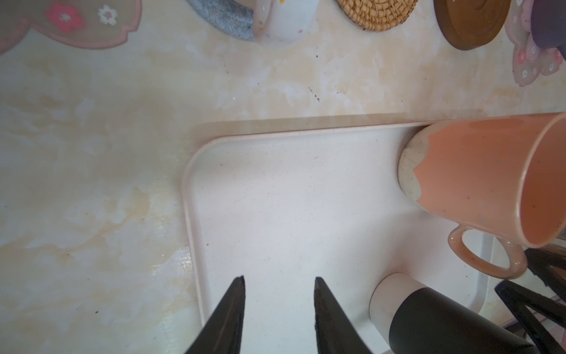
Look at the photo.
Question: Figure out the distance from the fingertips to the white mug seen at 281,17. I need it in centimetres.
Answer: 10.7

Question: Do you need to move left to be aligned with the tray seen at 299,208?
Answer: No

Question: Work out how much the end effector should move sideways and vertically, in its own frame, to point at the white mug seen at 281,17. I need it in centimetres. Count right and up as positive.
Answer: (0.1, 10.3)

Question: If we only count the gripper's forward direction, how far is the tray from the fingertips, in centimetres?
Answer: 8.5

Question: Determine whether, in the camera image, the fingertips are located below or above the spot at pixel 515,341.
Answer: Above

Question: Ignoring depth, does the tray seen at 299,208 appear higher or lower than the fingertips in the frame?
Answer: Higher

